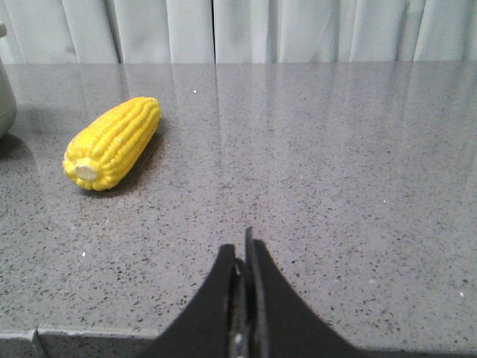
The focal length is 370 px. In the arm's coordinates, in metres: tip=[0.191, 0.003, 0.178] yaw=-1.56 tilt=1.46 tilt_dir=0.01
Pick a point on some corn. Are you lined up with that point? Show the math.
Corn: pixel (105, 151)
Going straight down, the gripper lands: below the image
Offset right in the image ≈ -0.108 m
Offset up in the image ≈ 0.175 m
Image right, in the arm's axes = (cos(yaw), sin(yaw)) = (cos(-1.56), sin(-1.56)) = (0.011, -1.000)
Image up, in the arm's axes = (-sin(yaw), cos(yaw)) = (1.000, 0.011)
Move = offset right × image right + offset up × image up = -0.108 × (0.011, -1.000) + 0.175 × (1.000, 0.011) = (0.174, 0.110) m
Target = tip + move = (0.191, 0.003) + (0.174, 0.110) = (0.365, 0.113) m
Length of the move = √(0.174² + 0.110²) = 0.206 m
Lined up (within 0.02 m)? 0.206 ≥ 0.02, so no
